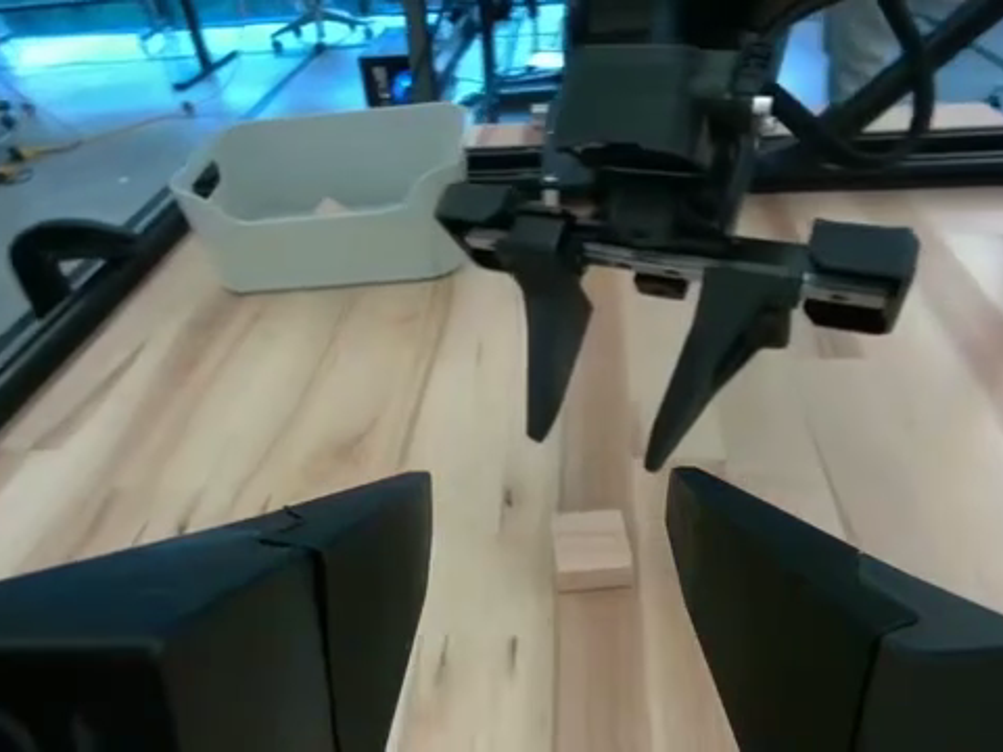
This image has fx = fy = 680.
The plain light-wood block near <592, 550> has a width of three centimetres.
